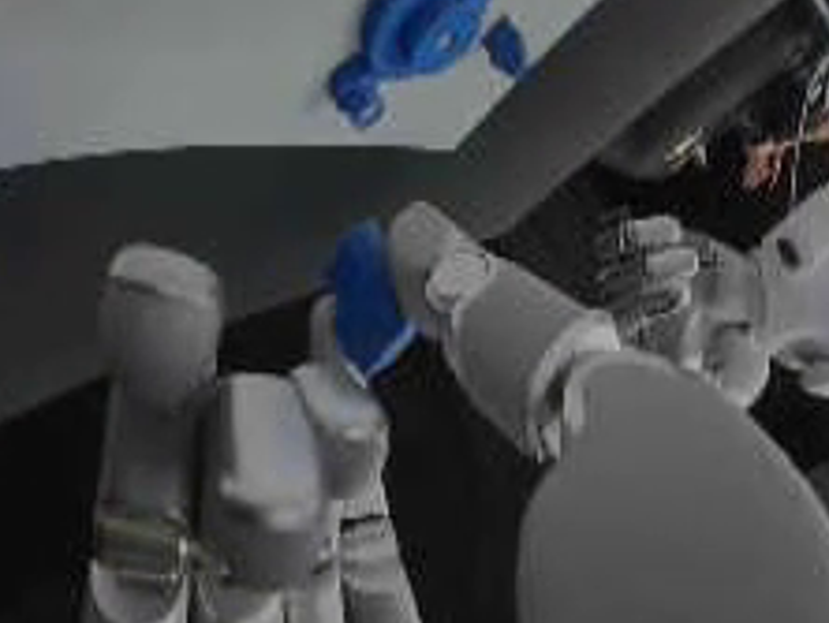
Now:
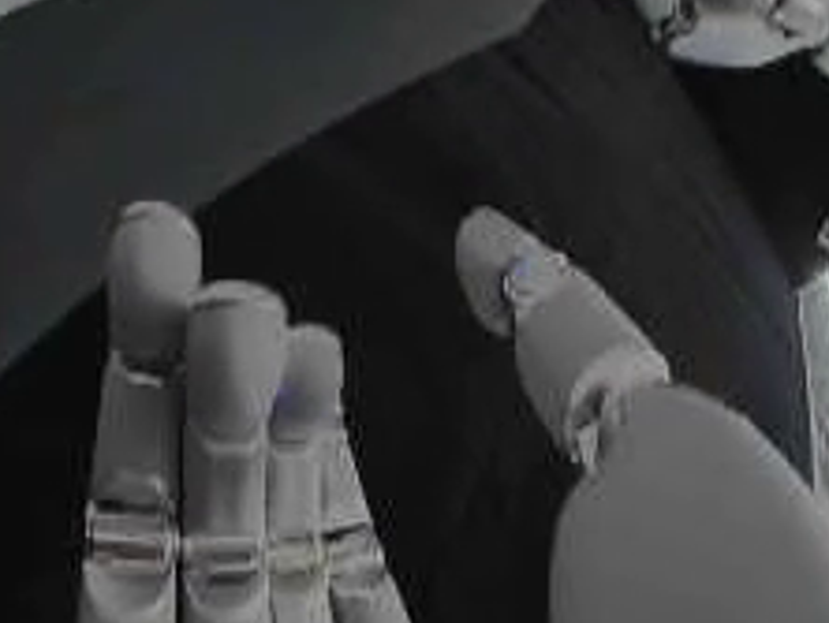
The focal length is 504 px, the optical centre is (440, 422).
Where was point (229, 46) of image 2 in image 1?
[227, 224]
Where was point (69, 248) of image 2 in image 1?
[47, 356]
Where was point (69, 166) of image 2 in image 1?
[62, 292]
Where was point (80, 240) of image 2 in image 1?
[58, 353]
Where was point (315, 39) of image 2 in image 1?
[307, 228]
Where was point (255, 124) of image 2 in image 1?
[239, 289]
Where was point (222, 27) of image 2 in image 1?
[223, 209]
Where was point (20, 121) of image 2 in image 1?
[27, 248]
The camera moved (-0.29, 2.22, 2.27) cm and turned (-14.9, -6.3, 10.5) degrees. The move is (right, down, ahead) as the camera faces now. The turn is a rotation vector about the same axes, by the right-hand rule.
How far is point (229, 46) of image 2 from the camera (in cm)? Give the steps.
Same point in image 1: (227, 224)
Lens distortion: too large to triangulate
Depth by eye ≈ 21.6 cm
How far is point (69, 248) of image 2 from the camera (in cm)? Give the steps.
Same point in image 1: (47, 356)
Lens distortion: too large to triangulate
Depth by eye ≈ 21.9 cm
